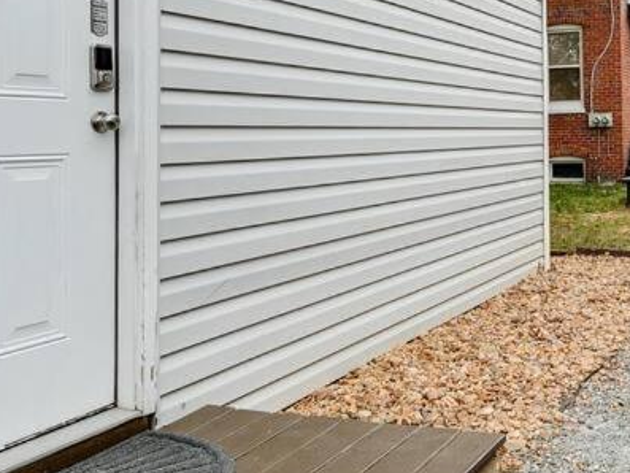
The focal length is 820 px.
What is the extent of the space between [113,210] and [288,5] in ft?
4.00

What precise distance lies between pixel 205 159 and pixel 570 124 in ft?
36.7

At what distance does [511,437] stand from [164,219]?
157cm

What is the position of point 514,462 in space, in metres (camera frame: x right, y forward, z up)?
(0.74, 3.08, -0.82)

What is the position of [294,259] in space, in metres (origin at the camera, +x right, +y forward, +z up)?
(-0.07, 3.76, -0.09)

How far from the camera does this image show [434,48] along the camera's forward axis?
4.83 meters

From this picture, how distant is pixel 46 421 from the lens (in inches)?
108

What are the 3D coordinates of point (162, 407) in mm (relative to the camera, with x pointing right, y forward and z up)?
(-488, 3098, -560)

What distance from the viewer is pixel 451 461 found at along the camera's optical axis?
2690 mm

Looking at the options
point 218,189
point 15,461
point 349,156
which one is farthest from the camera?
point 349,156

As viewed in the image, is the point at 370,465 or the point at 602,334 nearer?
the point at 370,465

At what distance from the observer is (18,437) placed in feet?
8.76

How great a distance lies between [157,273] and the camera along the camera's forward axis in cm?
303

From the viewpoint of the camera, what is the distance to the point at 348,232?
163 inches

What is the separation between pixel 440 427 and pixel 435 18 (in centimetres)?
260

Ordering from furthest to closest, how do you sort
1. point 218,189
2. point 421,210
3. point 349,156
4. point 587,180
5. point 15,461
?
point 587,180, point 421,210, point 349,156, point 218,189, point 15,461

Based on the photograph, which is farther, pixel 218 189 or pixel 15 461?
pixel 218 189

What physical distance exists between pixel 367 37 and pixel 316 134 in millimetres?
665

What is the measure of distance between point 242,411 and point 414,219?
6.19ft

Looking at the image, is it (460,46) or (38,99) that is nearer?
(38,99)

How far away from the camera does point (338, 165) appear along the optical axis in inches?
158

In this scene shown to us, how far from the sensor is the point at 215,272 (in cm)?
331

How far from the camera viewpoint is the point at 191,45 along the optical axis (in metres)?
3.09
